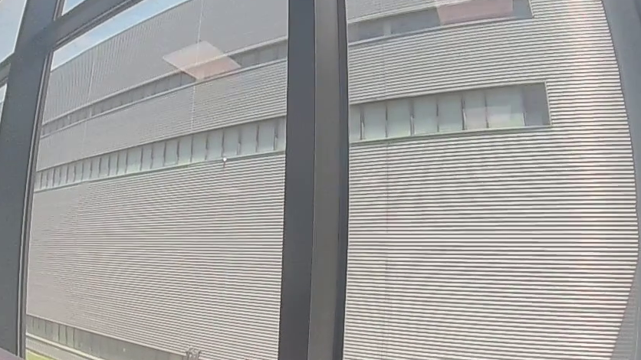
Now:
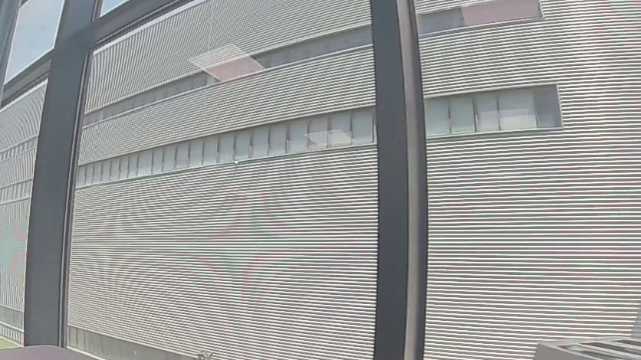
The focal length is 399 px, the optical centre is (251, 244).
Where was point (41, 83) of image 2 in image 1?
[4, 85]
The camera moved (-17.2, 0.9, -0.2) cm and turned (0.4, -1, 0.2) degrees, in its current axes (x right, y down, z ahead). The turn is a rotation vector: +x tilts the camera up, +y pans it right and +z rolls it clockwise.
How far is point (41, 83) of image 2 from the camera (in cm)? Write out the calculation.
In image 1: (4, 85)
Lens distortion: too large to triangulate
Depth ≈ 181.6 cm
